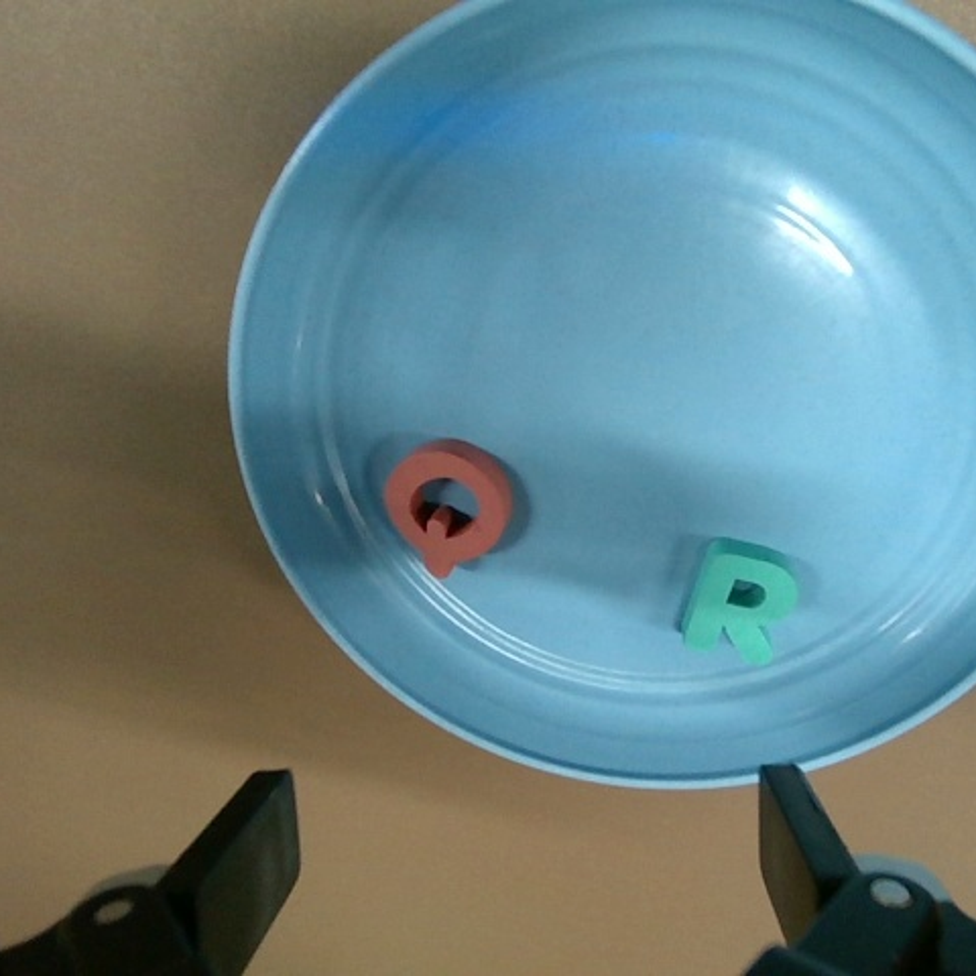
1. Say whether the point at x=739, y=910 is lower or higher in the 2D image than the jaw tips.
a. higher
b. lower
b.
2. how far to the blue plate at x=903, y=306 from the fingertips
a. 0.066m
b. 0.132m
b.
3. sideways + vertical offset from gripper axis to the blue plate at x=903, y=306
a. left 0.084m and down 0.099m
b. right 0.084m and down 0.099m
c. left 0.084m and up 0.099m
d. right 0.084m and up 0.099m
d.
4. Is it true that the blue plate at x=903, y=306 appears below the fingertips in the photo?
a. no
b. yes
a.
